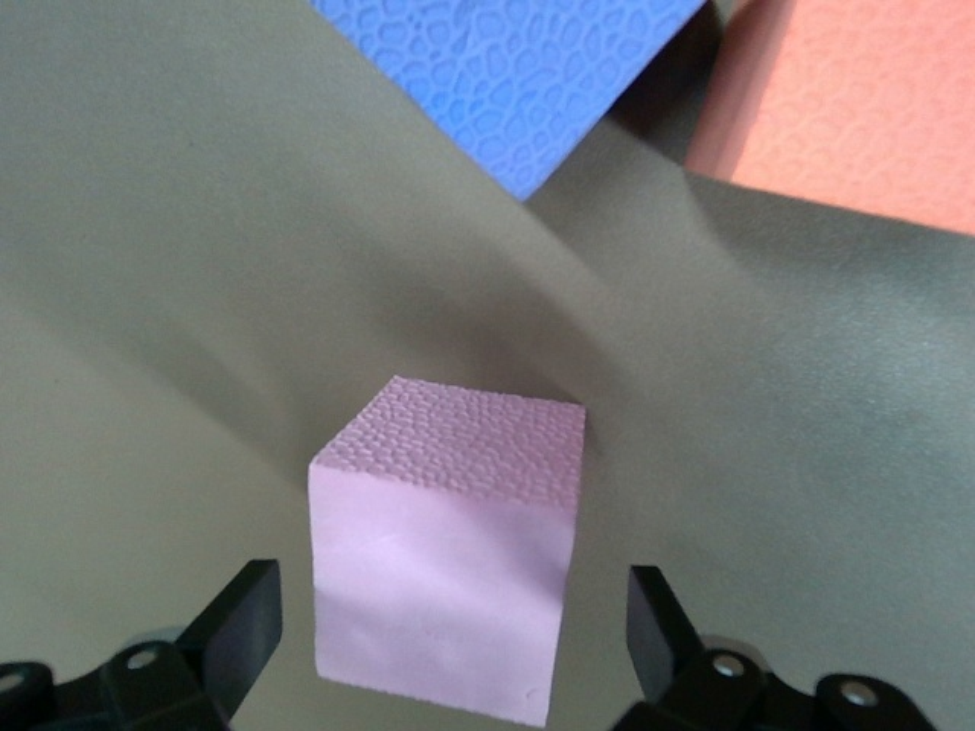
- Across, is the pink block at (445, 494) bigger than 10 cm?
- nope
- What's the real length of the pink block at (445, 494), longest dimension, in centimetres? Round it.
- approx. 8 cm
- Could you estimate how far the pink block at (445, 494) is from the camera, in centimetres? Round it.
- approx. 13 cm
